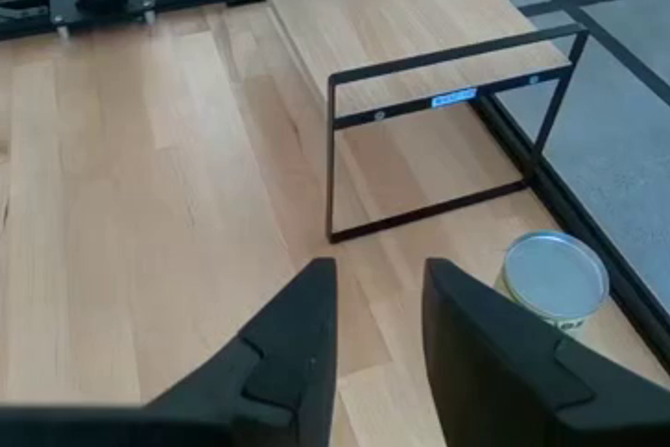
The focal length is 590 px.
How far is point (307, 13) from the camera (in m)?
0.507
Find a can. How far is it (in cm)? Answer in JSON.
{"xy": [552, 277], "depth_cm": 39.5}
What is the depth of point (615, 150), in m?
1.806
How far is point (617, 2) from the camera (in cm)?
236.9
